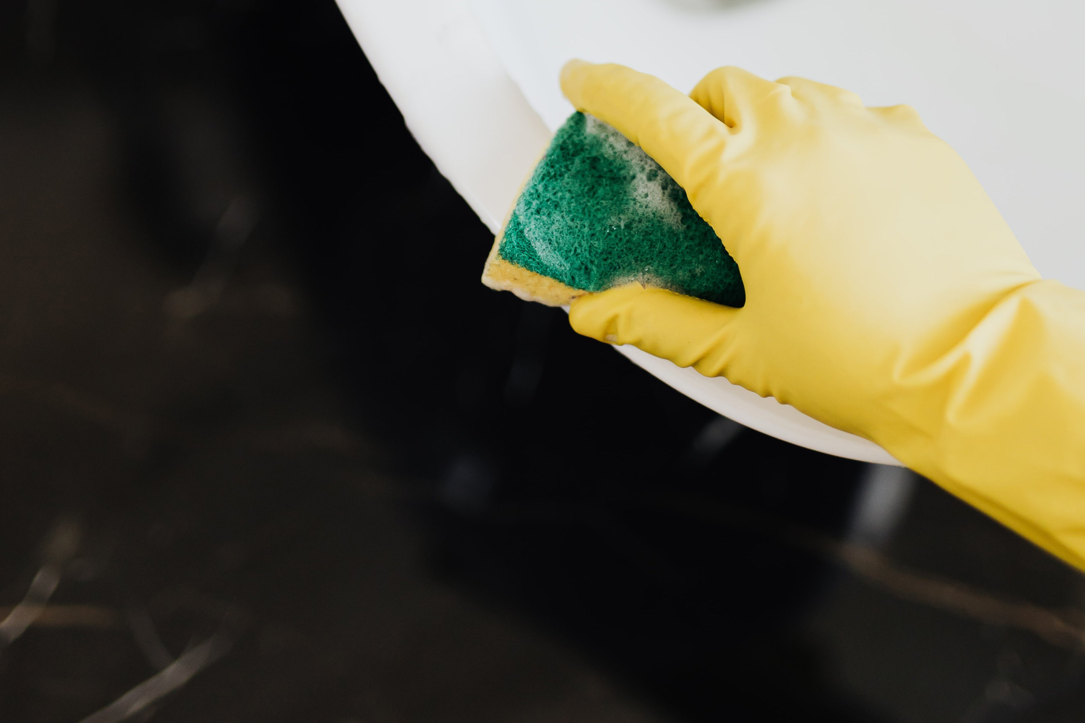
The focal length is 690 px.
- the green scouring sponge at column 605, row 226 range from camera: 24.1 cm
